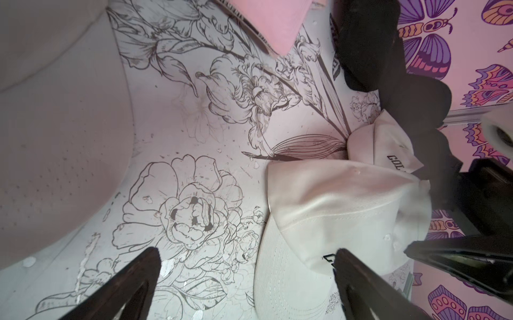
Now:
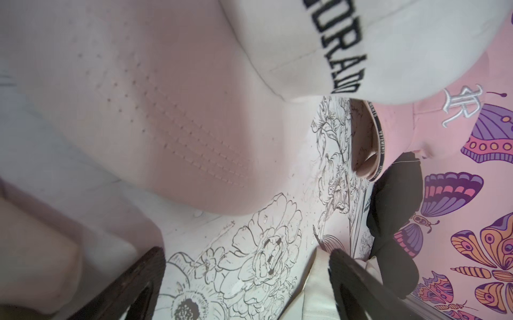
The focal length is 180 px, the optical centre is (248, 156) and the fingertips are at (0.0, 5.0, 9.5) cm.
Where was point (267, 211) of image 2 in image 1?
[142, 192]
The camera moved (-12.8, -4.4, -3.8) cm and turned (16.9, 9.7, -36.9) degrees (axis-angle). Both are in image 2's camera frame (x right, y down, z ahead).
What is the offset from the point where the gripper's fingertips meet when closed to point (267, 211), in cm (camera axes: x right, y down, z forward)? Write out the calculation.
Match in image 1: (142, 192)
Lens distortion: small
Corrected for the turn = (142, 192) rotated by (-16.9, -9.7, 36.9) degrees = (72, 158)
Disparity in x = 72 - 267 = -195 px
Pixels from centre = 72 - 248 = -176 px
Depth = (focal length × move right - pixels from centre × move ahead) / disparity = (180 × (-12.8) - (-176) × (-3.8)) / (-195) = (-2304 - 668.8) / (-195) = -2972.8 / (-195) = 15.2 cm
Right of the camera ≈ 1.6 cm
Down from the camera ≈ 4.4 cm
Offset = (right, down, depth) - fingertips = (1.6, 4.4, 15.2) - (0.0, 5.0, 9.5) = (1.6, -0.6, 5.7) cm
Between the fingers? no
